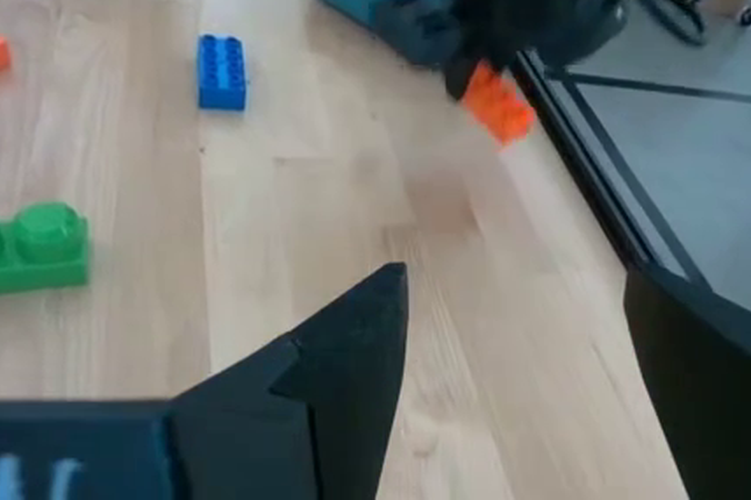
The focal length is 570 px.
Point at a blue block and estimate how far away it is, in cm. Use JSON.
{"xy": [220, 60], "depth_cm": 41.5}
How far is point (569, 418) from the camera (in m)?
0.34
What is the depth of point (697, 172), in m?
2.27
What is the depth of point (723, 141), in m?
2.55
